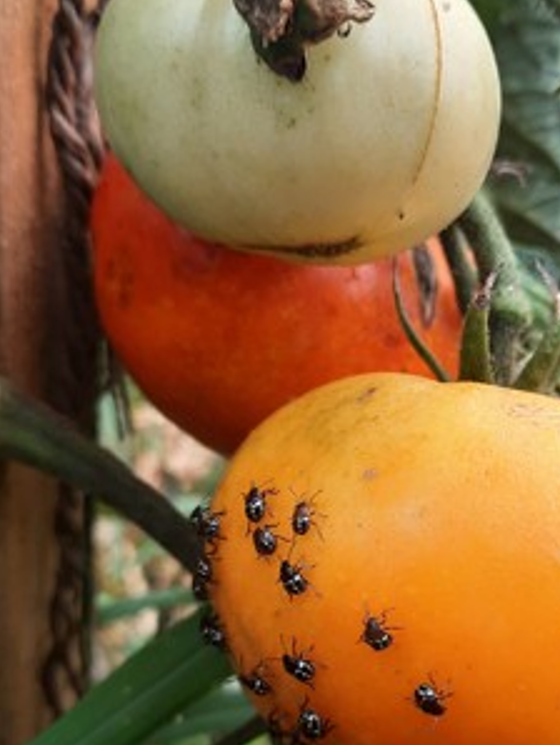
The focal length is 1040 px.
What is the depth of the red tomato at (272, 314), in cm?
16.7
